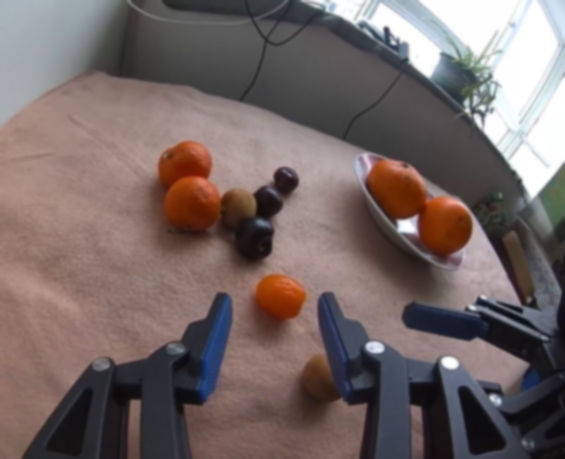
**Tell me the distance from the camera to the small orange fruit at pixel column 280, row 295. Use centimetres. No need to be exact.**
14 cm

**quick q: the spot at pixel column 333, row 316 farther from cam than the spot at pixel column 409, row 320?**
no

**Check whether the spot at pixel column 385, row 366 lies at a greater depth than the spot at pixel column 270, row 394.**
no

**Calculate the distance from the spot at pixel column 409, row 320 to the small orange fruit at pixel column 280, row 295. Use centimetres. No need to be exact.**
8 cm

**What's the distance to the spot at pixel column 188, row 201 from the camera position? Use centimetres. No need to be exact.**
14 cm

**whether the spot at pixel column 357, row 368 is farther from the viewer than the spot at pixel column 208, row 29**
no

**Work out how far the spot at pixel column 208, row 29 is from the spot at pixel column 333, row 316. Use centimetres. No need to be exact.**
48 cm

